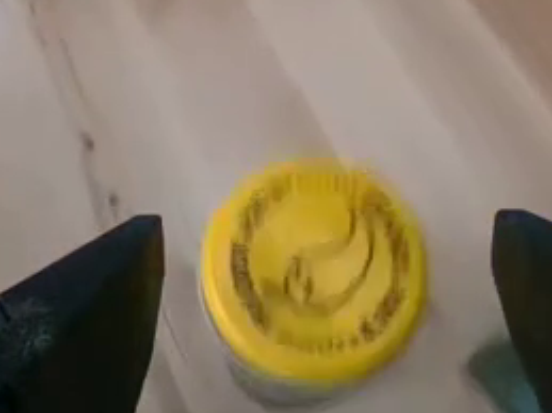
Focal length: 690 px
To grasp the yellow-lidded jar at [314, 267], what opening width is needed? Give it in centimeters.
5.0 cm
